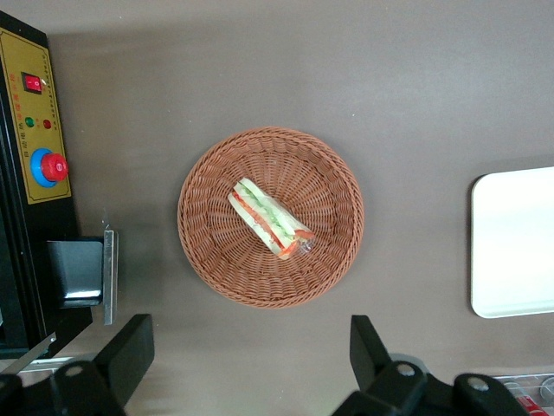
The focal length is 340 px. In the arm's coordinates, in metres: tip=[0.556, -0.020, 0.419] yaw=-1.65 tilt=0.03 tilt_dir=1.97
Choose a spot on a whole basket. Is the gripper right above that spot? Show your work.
Whole basket: pixel (297, 169)
Spot straight below the gripper: (275, 207)
Gap right in the picture ≈ 0.034 m
Gap up in the picture ≈ 0.051 m
Picture right, in the arm's axes = (cos(yaw), sin(yaw)) = (cos(-1.65), sin(-1.65)) = (-0.079, -0.997)
Picture up, in the arm's axes = (-sin(yaw), cos(yaw)) = (0.997, -0.079)
Move = gap right × picture right + gap up × picture up = 0.034 × (-0.079, -0.997) + 0.051 × (0.997, -0.079) = (0.048, -0.038) m
New position = tip + move = (0.556, -0.020) + (0.048, -0.038) = (0.604, -0.058) m
Length of the move = √(0.048² + (-0.038)²) = 0.061 m
Lined up (within 0.02 m)? 0.061 ≥ 0.02, so no
